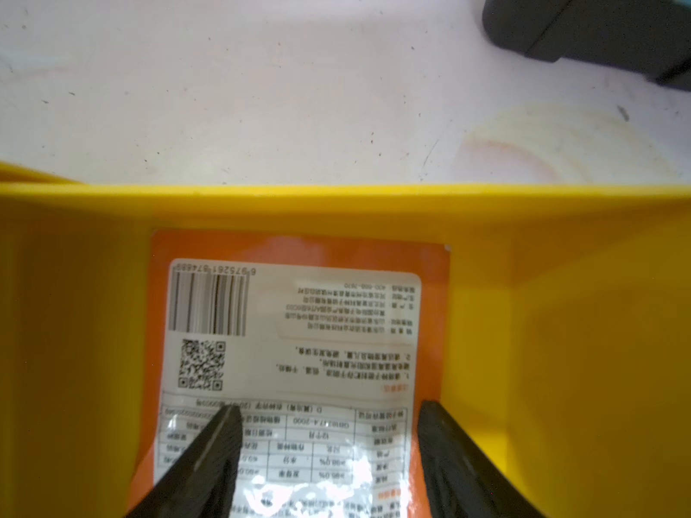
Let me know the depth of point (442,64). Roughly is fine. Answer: ~18 centimetres
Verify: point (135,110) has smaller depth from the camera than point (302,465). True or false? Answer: False
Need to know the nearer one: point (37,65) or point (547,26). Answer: Point (547,26)
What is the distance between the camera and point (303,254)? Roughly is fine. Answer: ~10 centimetres
